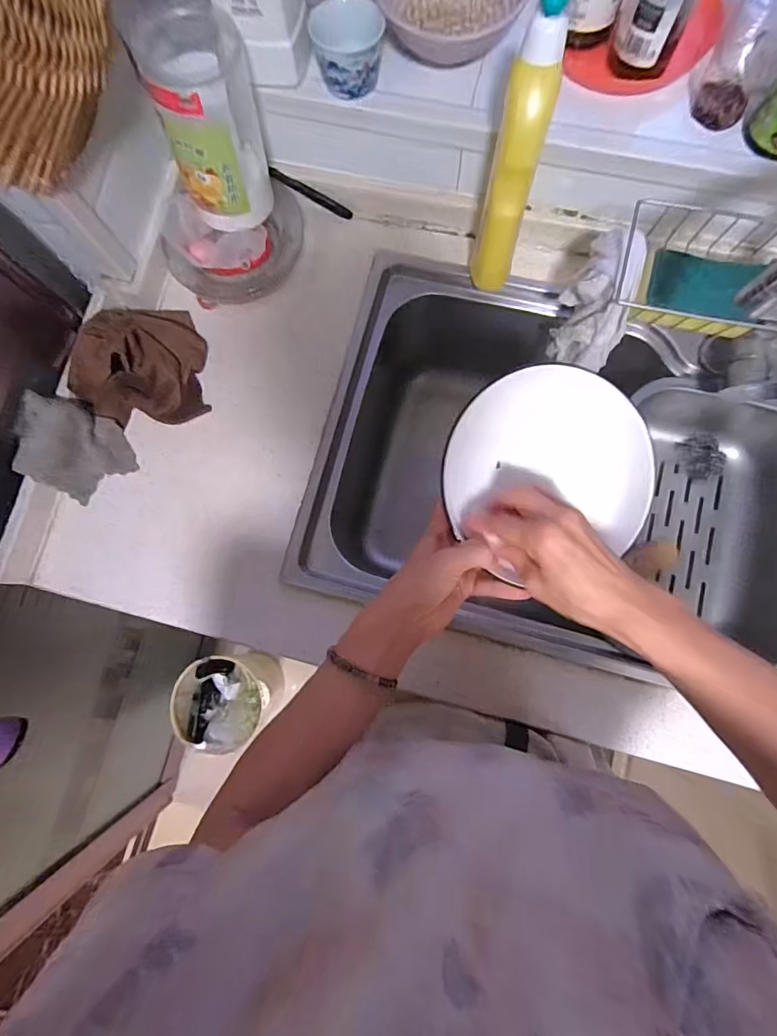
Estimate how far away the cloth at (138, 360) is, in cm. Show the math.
Endpoints: (68, 366), (205, 366)
True span ≈ 17.0 cm
Span in the image = 205 - 68 = 137 px
Focal length ≈ 460 px
Depth = focal length · true span / span in the image = 460 · 17.0 / 137 = 57.1 cm
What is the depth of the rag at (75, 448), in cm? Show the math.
Endpoints: (18, 411), (138, 468)
True span ≈ 16.0 cm
Span in the image = √((138 - 18)² + (468 - 411)²) = 133 px
Depth = focal length · true span / span in the image = 460 · 16.0 / 133 = 55.3 cm
